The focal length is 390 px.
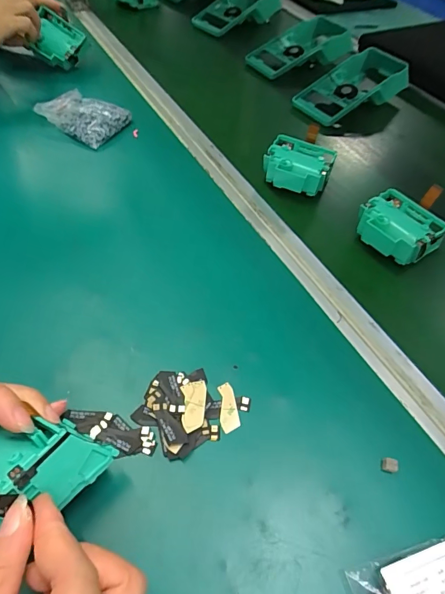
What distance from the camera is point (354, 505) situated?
0.263 meters

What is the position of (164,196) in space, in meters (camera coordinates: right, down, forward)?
(-0.067, -0.117, 0.458)

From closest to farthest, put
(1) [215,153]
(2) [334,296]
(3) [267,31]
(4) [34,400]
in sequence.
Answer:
(4) [34,400]
(2) [334,296]
(1) [215,153]
(3) [267,31]

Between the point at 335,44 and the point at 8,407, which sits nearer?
the point at 8,407

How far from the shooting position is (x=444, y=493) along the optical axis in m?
0.271

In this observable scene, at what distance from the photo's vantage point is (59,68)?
58.9 cm

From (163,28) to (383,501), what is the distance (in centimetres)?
86.5

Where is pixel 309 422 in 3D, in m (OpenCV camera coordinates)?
(0.065, 0.094, 0.295)

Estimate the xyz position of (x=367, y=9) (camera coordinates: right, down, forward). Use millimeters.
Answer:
(306, -606, 833)

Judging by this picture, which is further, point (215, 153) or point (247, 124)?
point (247, 124)

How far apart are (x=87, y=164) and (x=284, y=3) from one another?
2.034 feet

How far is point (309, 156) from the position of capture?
0.450 metres

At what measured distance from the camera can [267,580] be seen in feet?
0.776

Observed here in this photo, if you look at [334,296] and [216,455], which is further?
[334,296]

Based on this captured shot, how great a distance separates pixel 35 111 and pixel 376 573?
23.49 inches

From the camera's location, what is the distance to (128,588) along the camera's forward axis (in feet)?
0.602

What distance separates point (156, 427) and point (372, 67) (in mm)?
615

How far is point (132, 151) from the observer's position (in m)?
0.491

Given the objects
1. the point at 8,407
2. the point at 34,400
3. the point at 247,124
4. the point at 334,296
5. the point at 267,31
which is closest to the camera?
the point at 8,407

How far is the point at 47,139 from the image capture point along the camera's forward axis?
497mm

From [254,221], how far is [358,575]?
0.316 meters

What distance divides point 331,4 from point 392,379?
836 millimetres

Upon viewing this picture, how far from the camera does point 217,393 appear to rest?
0.305 m
